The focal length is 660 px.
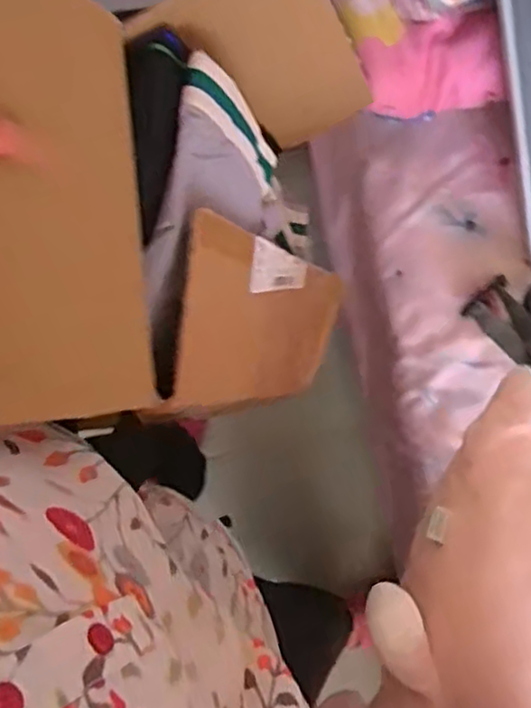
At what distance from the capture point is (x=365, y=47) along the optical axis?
674mm

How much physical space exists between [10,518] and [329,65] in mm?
465

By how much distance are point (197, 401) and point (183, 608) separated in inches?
5.52

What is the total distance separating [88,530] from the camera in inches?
12.92

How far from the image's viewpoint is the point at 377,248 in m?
0.832

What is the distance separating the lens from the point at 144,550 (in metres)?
0.359

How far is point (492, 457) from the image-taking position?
19.07 inches

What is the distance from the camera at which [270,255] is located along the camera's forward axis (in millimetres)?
540

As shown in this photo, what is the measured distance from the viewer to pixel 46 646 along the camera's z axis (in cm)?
25.1

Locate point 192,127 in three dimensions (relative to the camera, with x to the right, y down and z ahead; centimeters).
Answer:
(-4.5, -15.3, 43.2)

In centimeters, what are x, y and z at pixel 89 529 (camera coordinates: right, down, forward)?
(-7.6, 7.6, 33.0)

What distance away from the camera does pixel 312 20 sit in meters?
0.499

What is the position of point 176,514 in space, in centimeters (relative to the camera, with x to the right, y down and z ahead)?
(-5.5, 10.3, 47.9)

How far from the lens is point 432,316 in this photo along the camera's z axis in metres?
0.802
